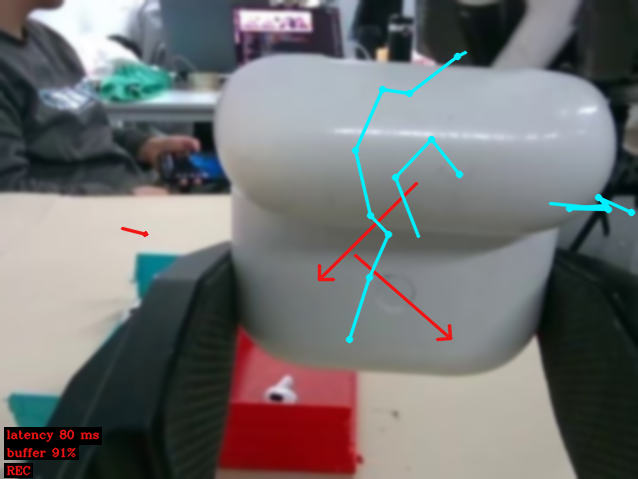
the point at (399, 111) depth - 7.4 centimetres
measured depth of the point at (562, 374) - 8.5 centimetres
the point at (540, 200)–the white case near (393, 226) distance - 2.0 centimetres
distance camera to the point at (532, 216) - 7.4 centimetres
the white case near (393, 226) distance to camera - 7.8 centimetres
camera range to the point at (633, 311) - 6.9 centimetres
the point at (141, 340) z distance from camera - 7.0 centimetres
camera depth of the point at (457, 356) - 8.9 centimetres
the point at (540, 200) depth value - 7.3 centimetres
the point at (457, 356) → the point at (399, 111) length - 4.0 centimetres
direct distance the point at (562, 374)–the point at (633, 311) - 2.0 centimetres
